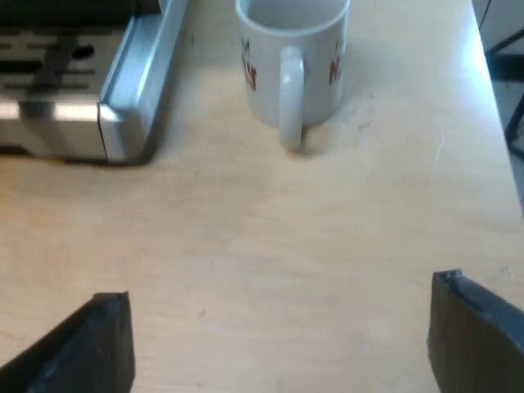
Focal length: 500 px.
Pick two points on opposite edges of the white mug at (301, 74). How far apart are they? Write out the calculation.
Actual size: about 7.3 cm
Endpoints: (245, 74), (341, 74)
Size in pixels = 341 - 245 = 96 px
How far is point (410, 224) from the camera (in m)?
0.35
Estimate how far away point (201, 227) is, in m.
0.36
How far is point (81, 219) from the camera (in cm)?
36.6
